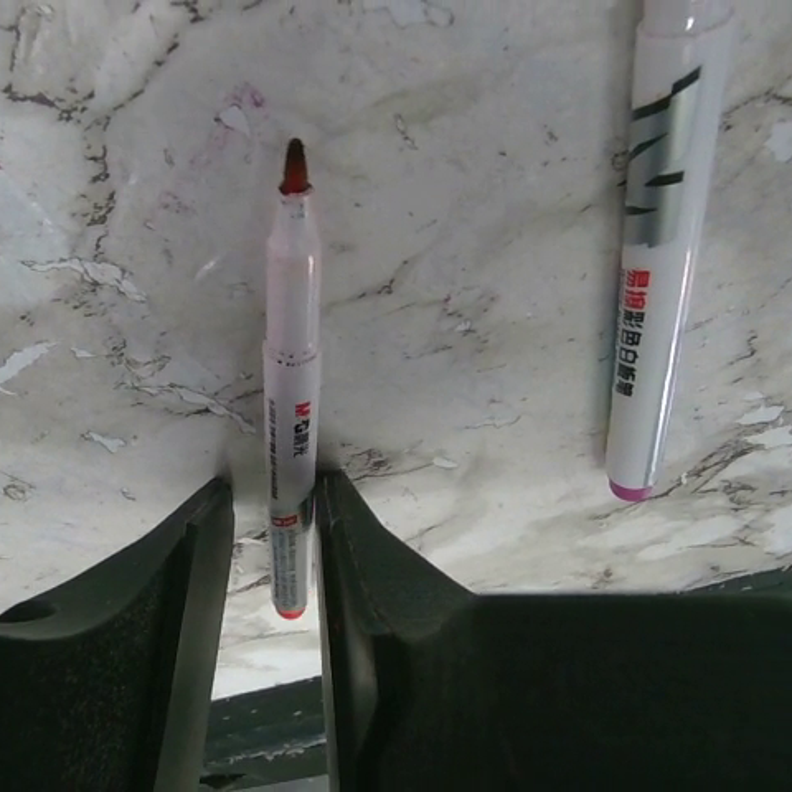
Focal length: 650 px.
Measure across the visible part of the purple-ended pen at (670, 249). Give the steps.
Actual size ≈ 1.0 cm
Edge pixels: (623, 243), (698, 253)
Apparent size = √((698 - 623)² + (253 - 243)²) = 76 px
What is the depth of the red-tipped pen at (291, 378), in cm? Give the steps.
Actual size ≈ 1.0 cm
Edge pixels: (264, 378), (320, 378)
Apparent size = 320 - 264 = 56 px
Distance from the camera = focal length × actual size / apparent size = 650 × 1.0 / 56 = 11.6 cm
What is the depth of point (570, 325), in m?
0.114
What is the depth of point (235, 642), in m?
0.217
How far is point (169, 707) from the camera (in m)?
0.072
